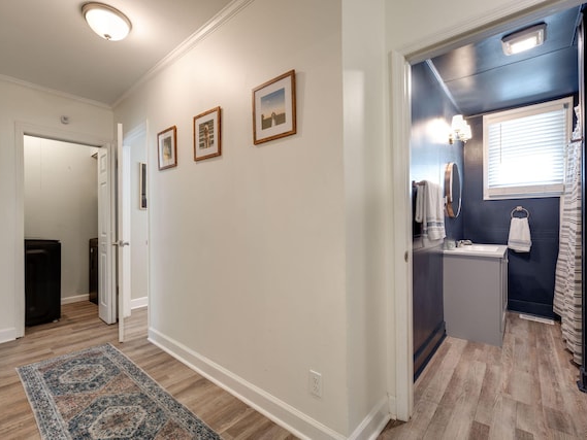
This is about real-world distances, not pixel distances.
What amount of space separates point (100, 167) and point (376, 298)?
3.40m

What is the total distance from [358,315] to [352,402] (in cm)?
40

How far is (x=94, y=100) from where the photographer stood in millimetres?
3296

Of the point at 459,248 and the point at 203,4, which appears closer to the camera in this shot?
the point at 203,4

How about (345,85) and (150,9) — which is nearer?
(345,85)

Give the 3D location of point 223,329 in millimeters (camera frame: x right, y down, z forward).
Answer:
(-491, 764, 2008)

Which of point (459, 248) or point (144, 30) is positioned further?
point (459, 248)

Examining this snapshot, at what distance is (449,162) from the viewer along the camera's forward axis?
319 centimetres

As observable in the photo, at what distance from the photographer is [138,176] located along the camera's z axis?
12.5 feet

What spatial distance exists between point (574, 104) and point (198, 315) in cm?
436

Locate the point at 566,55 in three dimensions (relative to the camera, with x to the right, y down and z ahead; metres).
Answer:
(2.27, -1.37, 2.45)

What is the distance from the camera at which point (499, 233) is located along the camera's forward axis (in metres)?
3.62

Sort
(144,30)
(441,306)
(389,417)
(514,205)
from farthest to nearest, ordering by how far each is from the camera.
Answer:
(514,205), (441,306), (144,30), (389,417)

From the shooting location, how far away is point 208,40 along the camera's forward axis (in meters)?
2.08

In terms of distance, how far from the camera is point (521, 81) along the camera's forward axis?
2.90 meters

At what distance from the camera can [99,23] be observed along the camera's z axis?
1.90 metres

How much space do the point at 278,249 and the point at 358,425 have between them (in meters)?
0.96

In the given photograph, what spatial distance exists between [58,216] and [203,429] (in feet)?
13.2

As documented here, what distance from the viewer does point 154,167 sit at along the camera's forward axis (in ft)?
8.83

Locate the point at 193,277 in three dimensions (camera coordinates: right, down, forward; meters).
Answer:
(-0.79, 0.45, 2.25)

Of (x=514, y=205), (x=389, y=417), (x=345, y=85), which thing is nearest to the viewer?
(x=345, y=85)

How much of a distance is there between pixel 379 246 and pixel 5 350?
11.0ft

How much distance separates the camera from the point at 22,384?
1.99 metres
